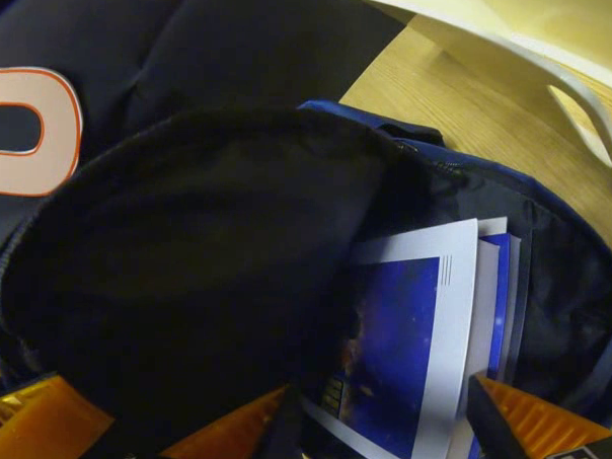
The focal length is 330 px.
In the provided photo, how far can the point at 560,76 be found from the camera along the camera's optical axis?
0.230 feet

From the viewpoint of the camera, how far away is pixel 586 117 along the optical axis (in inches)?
6.07

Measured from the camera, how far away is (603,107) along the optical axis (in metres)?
0.07

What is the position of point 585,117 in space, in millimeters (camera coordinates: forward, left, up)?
(155, -189, 100)

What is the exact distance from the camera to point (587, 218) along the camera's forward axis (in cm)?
14.7

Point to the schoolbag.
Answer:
(579, 291)

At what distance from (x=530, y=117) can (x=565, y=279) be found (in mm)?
151

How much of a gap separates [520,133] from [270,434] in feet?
0.89

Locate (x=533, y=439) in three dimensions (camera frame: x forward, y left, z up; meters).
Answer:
(0.065, -0.070, -0.077)

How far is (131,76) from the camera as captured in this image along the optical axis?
0.34 m

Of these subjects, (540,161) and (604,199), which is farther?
(540,161)

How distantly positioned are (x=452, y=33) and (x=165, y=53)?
35.0 cm

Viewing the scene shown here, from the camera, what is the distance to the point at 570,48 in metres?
0.16

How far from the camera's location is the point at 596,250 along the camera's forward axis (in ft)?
0.41

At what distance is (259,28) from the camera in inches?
13.72

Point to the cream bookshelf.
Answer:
(579, 7)

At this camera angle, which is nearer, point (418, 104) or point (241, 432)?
point (241, 432)

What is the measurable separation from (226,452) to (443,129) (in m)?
0.32

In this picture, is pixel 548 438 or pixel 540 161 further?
pixel 540 161
